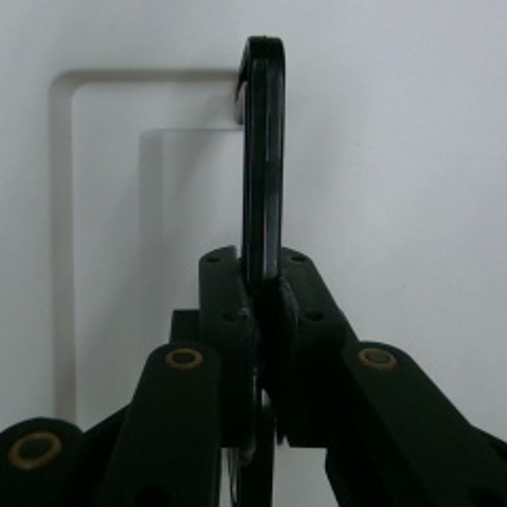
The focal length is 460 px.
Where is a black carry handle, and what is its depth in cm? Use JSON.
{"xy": [263, 68], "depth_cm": 8.9}
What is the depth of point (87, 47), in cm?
16.2
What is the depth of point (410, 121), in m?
0.174
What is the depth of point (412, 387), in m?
0.067
